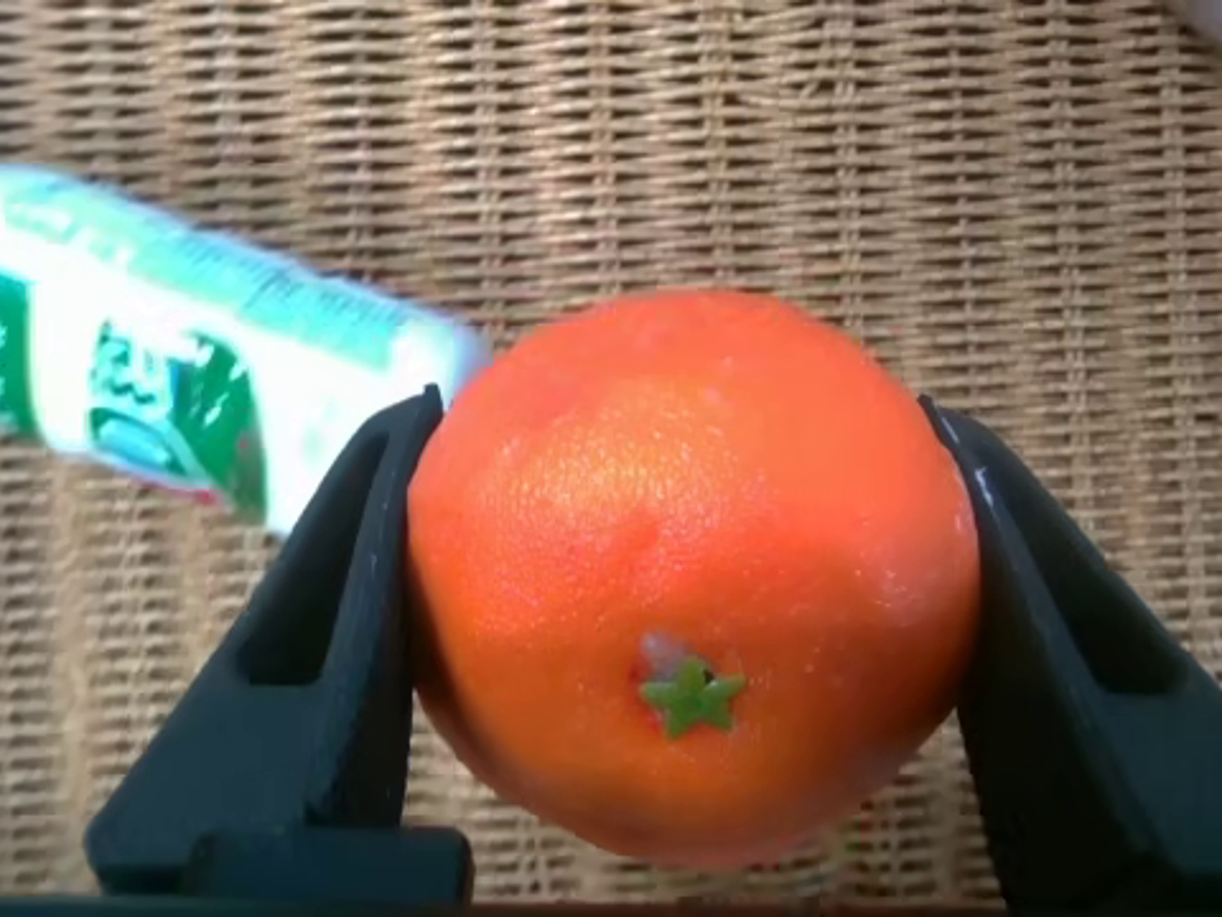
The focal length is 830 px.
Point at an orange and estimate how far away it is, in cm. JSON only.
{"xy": [693, 546], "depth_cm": 7.8}
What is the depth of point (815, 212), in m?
0.204
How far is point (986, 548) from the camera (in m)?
0.091
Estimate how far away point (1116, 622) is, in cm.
8.2
